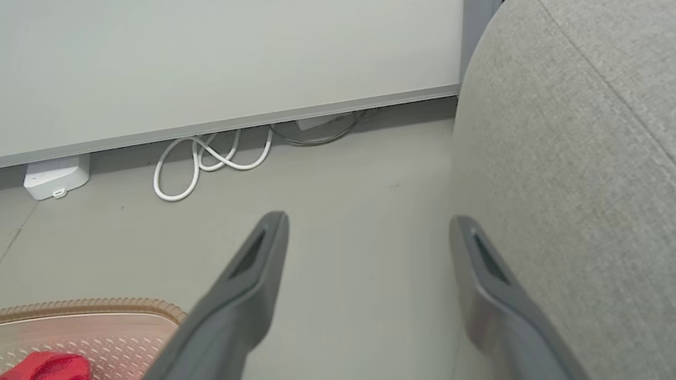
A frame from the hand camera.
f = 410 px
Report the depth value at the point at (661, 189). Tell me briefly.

Approximately 13.3 centimetres.

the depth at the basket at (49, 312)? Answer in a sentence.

The basket at (49, 312) sits about 35.7 centimetres away.

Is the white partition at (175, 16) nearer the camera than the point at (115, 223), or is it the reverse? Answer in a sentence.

The white partition at (175, 16) is nearer.

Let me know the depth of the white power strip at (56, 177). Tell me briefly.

70.6 centimetres or so.

